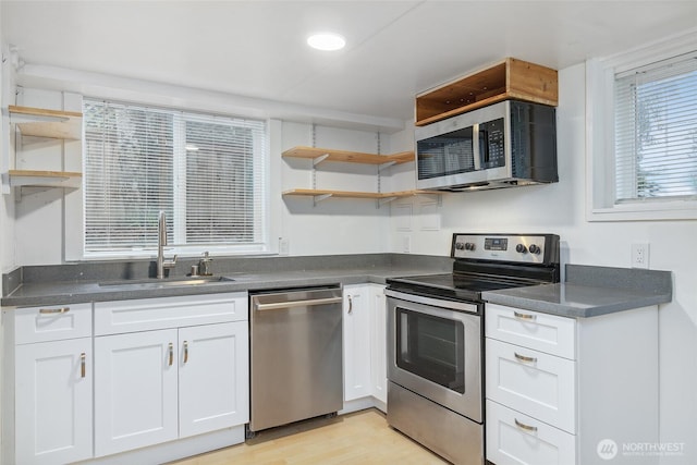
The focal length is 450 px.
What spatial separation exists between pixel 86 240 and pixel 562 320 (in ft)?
8.54

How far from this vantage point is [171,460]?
234 centimetres

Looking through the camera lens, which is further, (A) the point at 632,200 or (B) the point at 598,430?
(A) the point at 632,200

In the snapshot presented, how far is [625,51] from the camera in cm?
215

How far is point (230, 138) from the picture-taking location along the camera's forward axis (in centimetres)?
315

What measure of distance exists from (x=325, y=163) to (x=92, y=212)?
1.61m

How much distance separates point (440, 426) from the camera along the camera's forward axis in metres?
2.30

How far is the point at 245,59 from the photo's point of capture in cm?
227

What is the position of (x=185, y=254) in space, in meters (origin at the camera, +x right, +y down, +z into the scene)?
(-1.07, 0.14, 2.92)

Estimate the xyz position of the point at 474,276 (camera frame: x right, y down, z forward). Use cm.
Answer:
(78, 27, 277)

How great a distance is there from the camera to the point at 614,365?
186 cm

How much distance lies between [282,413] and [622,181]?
7.27ft

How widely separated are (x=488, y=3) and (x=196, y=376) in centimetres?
221

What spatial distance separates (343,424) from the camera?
2752 millimetres

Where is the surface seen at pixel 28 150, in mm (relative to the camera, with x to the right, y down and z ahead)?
(-1770, -452, 2471)

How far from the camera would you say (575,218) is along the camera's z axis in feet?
7.68

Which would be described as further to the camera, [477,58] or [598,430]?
[477,58]

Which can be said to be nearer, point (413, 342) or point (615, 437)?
point (615, 437)

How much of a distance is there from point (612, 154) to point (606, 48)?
1.70ft

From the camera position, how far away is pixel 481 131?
2.35 meters

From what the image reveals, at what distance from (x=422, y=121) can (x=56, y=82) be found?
207 cm
